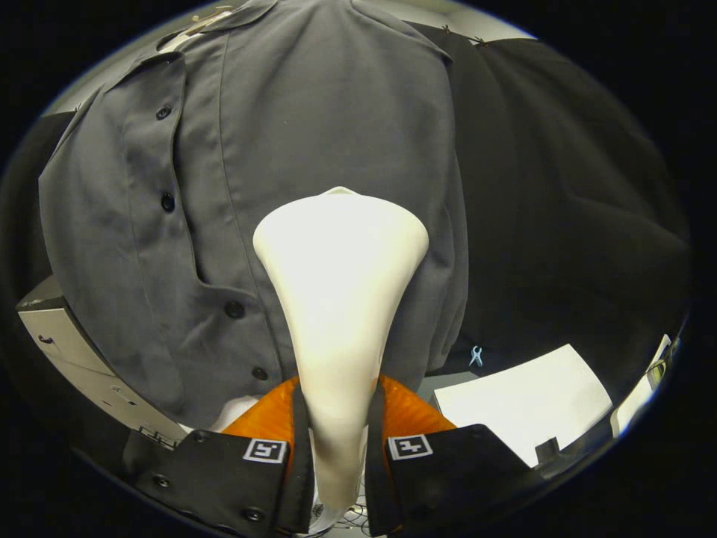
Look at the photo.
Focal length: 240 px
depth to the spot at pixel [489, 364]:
1.158 metres
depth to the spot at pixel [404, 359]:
0.204 metres
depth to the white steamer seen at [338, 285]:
0.118 metres
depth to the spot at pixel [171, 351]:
0.180 metres
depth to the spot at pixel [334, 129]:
0.138 metres
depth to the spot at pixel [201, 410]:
0.198 metres
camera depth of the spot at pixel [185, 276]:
0.159 metres
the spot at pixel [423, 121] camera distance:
0.135 metres
